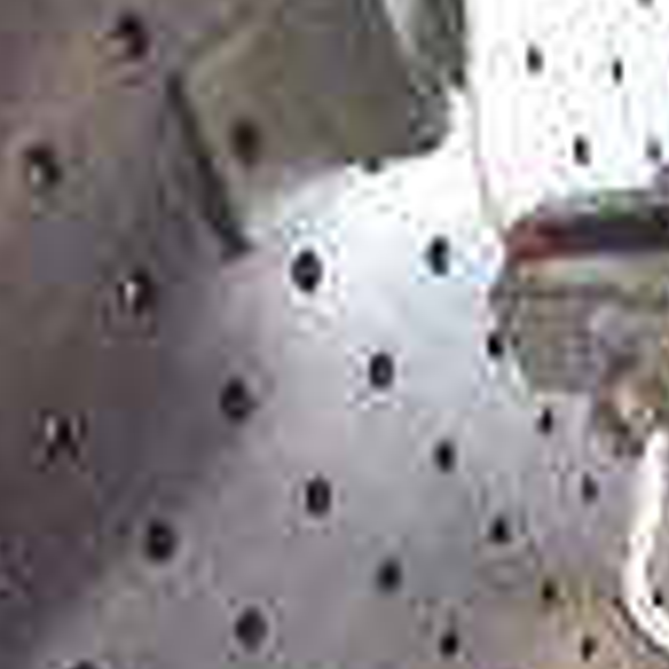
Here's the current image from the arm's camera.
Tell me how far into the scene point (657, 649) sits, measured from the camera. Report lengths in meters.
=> 0.25 m
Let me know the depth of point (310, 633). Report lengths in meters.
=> 0.17 m
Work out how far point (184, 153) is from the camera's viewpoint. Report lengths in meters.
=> 0.15 m
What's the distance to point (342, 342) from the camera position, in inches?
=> 7 in
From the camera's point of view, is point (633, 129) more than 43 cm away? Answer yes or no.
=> No
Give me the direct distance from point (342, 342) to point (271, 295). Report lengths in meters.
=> 0.02 m
